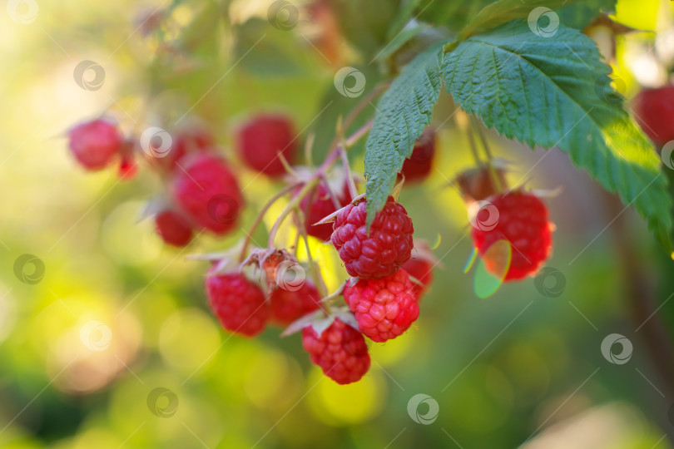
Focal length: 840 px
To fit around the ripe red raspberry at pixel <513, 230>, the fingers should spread two centimetres.
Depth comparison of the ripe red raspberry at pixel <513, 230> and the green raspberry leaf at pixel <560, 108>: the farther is the ripe red raspberry.
